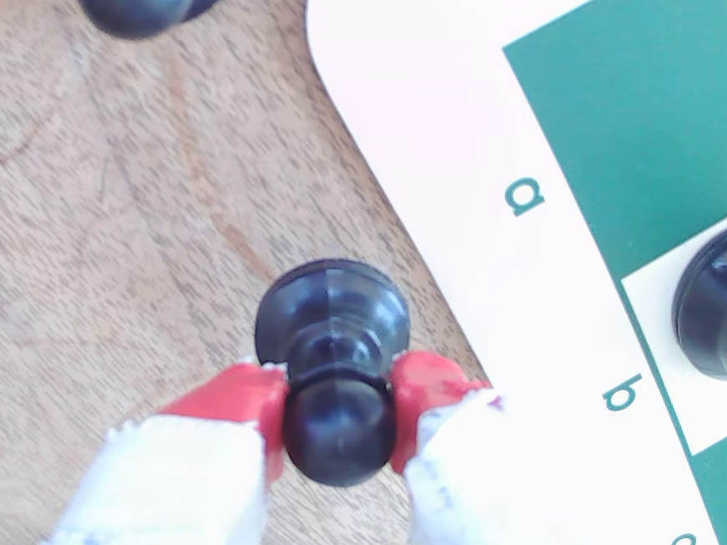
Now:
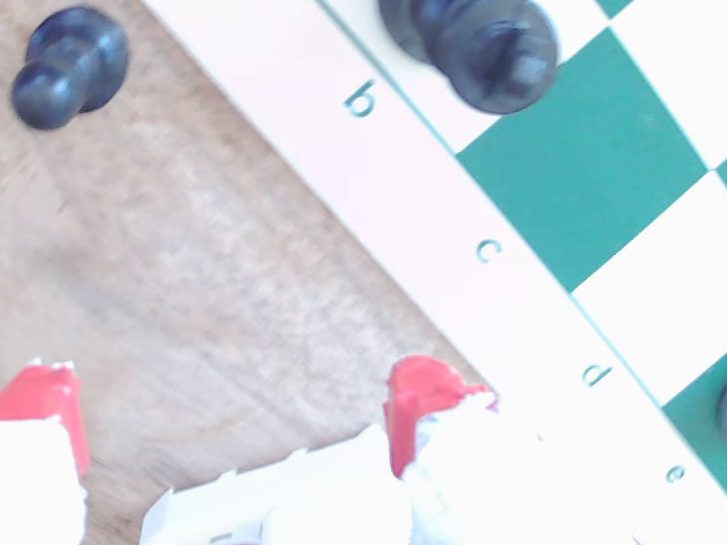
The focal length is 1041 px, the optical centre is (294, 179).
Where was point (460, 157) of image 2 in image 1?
[694, 460]
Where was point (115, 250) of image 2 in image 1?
[276, 494]
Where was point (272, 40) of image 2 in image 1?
[545, 313]
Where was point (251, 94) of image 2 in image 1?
[499, 367]
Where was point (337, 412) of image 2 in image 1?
out of view
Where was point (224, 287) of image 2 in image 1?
out of view
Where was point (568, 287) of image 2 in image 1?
out of view
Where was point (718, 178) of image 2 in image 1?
out of view
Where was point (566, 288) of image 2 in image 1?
out of view
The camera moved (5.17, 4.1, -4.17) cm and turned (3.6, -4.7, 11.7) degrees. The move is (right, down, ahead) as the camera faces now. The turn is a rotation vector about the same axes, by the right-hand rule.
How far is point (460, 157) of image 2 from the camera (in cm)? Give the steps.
In image 1: (694, 460)
Lens distortion: too large to triangulate
Depth by eye ≈ 17.8 cm
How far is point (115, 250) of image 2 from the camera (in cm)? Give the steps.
In image 1: (276, 494)
Lens distortion: too large to triangulate
Depth by eye ≈ 18.4 cm
